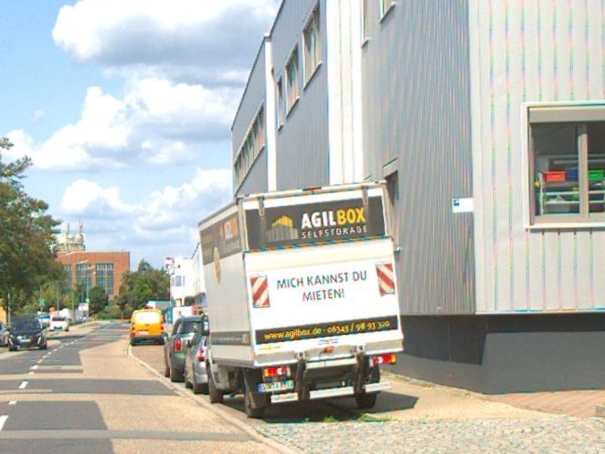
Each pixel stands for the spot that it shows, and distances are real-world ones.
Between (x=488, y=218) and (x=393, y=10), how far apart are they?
879 cm

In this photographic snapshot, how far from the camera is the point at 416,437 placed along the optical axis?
17341mm

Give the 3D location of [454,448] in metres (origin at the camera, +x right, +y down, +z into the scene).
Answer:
(1.63, 2.29, 15.95)

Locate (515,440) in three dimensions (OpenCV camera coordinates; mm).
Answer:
(2328, 2242, 16246)

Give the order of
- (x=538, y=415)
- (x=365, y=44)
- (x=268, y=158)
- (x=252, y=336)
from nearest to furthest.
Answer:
(x=538, y=415) → (x=252, y=336) → (x=365, y=44) → (x=268, y=158)

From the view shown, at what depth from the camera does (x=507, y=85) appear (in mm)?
23694

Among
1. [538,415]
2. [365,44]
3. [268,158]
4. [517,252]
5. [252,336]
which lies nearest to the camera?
[538,415]

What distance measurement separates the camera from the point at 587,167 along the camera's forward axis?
2772 centimetres

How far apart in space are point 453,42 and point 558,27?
6.45 ft

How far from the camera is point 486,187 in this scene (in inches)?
928

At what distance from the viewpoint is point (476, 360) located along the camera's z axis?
2461cm

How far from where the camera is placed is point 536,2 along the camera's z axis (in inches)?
938

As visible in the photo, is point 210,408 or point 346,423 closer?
point 346,423

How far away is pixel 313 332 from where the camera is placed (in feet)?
70.4

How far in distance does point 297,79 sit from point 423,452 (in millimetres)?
30230

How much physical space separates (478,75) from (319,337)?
16.5 feet

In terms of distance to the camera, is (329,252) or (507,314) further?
(507,314)

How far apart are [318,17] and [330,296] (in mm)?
18794

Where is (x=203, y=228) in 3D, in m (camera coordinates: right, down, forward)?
(-1.72, 0.03, 25.21)

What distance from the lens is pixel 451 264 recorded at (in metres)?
25.5

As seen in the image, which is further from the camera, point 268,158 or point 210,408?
point 268,158

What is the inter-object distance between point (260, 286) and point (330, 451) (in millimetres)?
5366

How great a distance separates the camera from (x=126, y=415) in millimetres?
22746
